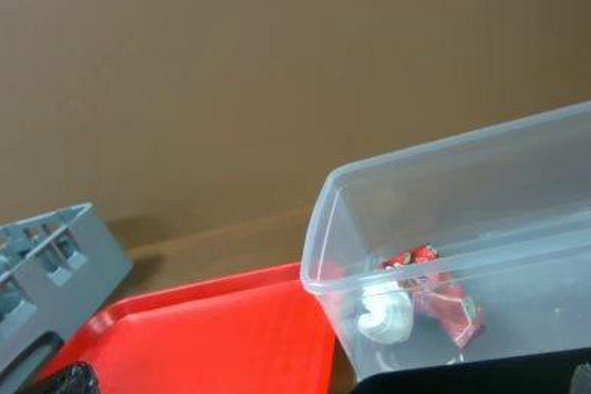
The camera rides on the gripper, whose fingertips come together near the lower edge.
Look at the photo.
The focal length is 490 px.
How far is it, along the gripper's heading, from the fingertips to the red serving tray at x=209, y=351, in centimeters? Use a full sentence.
Projected onto the approach axis, the distance from the fingertips to the red serving tray at x=209, y=351 comes to 26.6 centimeters.
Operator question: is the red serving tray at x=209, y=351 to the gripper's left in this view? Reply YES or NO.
YES
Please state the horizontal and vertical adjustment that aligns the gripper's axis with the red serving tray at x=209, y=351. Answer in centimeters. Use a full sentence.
In the gripper's frame, pointing the fingers straight at the red serving tray at x=209, y=351 calls for a shift of 11.1 centimeters to the left and 22.3 centimeters down.
